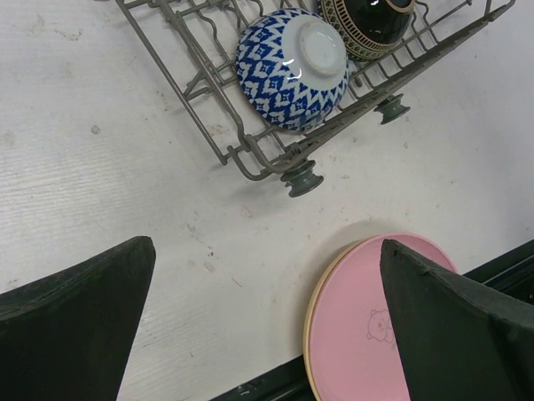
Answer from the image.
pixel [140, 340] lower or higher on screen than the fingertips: Lower
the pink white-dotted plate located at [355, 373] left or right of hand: Right
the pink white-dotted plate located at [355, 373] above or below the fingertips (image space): Below
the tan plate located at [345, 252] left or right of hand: Right
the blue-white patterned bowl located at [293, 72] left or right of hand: Right
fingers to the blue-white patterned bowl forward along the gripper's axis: 21.0 cm
